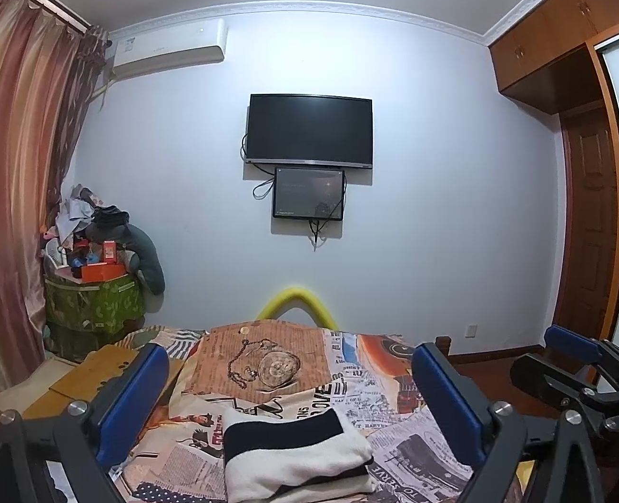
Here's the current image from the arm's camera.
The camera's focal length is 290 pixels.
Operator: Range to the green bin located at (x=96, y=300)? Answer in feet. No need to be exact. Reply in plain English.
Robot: The green bin located at (x=96, y=300) appears at a camera distance of 4 feet.
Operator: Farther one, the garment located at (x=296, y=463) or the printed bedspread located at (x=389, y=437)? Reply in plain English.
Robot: Between the garment located at (x=296, y=463) and the printed bedspread located at (x=389, y=437), the greater distance from the camera belongs to the printed bedspread.
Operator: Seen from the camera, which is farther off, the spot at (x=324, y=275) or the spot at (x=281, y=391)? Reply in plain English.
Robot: Out of the spot at (x=324, y=275) and the spot at (x=281, y=391), the one further from the camera is the spot at (x=324, y=275).
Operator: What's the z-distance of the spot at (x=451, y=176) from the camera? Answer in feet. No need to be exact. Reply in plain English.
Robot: The spot at (x=451, y=176) lies at roughly 6 feet from the camera.
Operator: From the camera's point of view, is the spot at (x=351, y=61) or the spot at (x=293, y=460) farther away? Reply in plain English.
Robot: Given the spot at (x=293, y=460) and the spot at (x=351, y=61), the farther one from the lens is the spot at (x=351, y=61).
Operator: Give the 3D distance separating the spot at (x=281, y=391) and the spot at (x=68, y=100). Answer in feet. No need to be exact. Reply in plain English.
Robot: Measured point to point, the spot at (x=281, y=391) and the spot at (x=68, y=100) are 7 feet apart.
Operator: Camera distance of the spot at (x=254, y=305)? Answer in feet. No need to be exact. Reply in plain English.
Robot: Judging by eye, the spot at (x=254, y=305) is 6 feet from the camera.
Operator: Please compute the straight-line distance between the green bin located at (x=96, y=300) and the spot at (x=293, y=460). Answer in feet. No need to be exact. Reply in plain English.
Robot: The spot at (x=293, y=460) lies at a distance from the green bin located at (x=96, y=300) of about 5 feet.
